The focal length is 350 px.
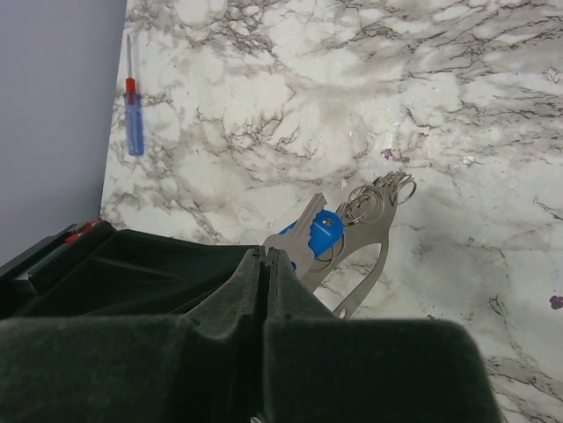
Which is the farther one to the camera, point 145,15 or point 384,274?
point 145,15

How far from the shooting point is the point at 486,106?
0.236 m

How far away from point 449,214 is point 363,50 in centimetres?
15.7

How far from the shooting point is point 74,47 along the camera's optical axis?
579mm

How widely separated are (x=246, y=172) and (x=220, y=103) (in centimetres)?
9.8

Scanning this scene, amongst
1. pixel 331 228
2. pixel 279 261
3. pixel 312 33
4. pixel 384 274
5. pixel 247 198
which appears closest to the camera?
pixel 279 261

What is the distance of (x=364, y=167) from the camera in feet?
0.967

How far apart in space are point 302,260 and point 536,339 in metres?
0.174

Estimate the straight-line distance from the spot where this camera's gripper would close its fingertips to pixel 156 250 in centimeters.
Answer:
6.5

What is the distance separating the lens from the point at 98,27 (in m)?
0.597

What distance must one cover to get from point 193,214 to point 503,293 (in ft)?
1.140

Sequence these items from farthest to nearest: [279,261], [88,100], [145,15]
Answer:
[88,100] → [145,15] → [279,261]

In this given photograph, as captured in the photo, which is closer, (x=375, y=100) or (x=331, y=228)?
(x=331, y=228)

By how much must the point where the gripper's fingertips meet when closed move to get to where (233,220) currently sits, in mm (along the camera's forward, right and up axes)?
(252, -53, 12)

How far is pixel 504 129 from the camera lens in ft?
0.753

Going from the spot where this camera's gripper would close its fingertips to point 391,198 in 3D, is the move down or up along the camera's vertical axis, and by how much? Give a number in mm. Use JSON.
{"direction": "up", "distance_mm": 29}

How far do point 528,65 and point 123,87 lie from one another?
0.563 metres

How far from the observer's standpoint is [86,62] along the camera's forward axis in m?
0.598

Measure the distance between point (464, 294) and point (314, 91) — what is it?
21.7cm

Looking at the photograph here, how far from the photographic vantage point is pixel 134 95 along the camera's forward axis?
53.0 centimetres

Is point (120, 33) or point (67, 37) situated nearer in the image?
point (67, 37)

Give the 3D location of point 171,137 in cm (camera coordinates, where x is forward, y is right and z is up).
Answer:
(48.2, -15.9, 10.7)

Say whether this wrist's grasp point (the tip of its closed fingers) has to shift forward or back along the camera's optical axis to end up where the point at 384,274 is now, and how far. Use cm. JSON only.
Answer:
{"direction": "forward", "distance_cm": 13.4}

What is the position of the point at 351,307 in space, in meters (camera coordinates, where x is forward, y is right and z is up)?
(0.296, 0.058, -0.080)

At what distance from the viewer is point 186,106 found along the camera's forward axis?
1.505ft

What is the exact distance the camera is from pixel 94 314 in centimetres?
13.5

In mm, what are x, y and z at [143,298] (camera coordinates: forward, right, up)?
(143, -58, -35)
